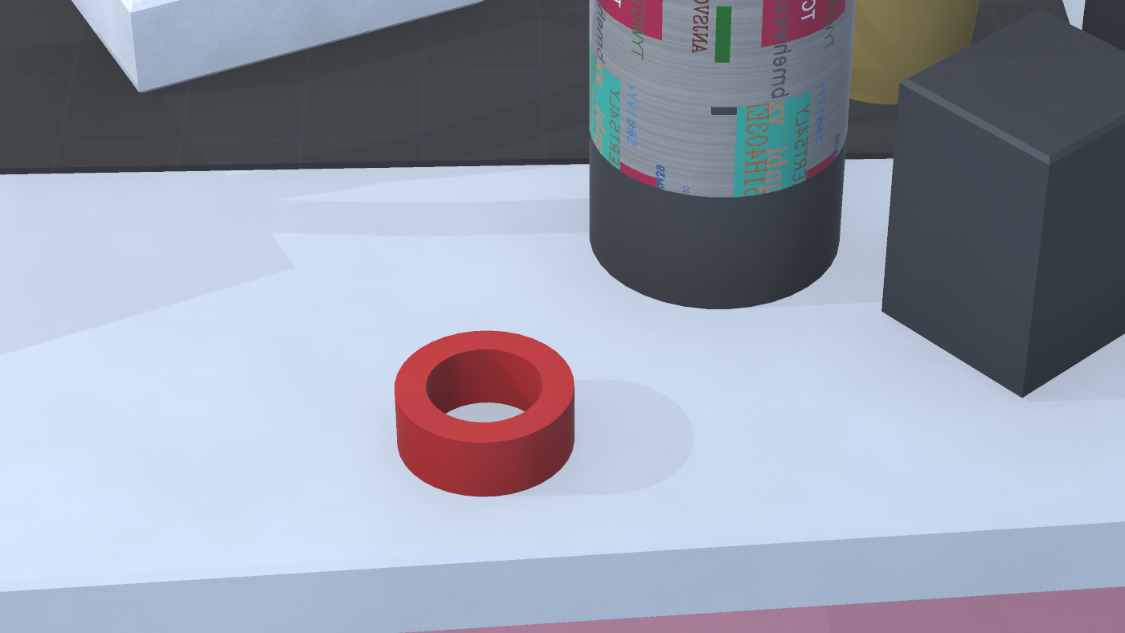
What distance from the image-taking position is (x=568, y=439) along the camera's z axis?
2.599 feet

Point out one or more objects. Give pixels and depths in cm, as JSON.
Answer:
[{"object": "block", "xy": [1012, 202], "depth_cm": 78.4}]

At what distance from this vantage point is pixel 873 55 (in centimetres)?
92.1

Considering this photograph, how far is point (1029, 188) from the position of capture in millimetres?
776

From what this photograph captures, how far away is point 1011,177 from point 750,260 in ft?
0.303

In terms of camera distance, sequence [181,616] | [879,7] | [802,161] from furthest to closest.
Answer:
[879,7]
[802,161]
[181,616]

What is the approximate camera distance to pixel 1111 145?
2.572 feet

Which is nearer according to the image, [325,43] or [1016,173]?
[1016,173]

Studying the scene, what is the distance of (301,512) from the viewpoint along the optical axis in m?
0.779

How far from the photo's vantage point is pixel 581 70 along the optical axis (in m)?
0.951

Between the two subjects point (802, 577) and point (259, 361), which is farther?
point (259, 361)

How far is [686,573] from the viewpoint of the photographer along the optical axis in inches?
30.52

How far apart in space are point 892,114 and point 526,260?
5.47 inches

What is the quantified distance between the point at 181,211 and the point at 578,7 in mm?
169

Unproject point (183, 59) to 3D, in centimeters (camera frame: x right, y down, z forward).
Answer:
(-12.3, -8.3, 93.9)

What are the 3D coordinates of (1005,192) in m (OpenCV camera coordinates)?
(0.120, -0.034, 0.785)

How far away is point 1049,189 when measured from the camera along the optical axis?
77.3 centimetres

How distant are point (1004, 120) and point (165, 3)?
28.7 centimetres
